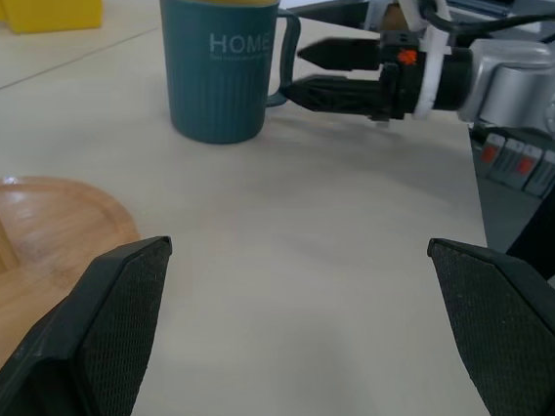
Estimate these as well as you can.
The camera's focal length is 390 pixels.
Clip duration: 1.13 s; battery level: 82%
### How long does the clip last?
The clip lasts 1.13 s.

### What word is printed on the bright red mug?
The mug is dark teal rather than red, and it says HOME.

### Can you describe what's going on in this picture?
A pale tabletop is seen from between two dark gripper fingers, with a mug standing near the back and part of a round, flat item at the left. Another robotic gripper reaches in from the right, with its black fingers close to the mug's handle. A yellow object is partly visible in the top left corner.

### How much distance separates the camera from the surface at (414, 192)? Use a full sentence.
The z-distance from the camera to the surface at (414, 192) is 10.8 in.

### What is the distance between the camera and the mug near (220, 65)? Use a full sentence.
From the viewpoint of this photo, the mug near (220, 65) is 9.7 in away.

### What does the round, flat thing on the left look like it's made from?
It looks like wood.

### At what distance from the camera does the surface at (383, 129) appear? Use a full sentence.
The photo places the surface at (383, 129) at a depth of 13.7 in.

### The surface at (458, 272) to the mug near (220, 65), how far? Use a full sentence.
The direct distance between the surface at (458, 272) and the mug near (220, 65) works out to 8.1 in.

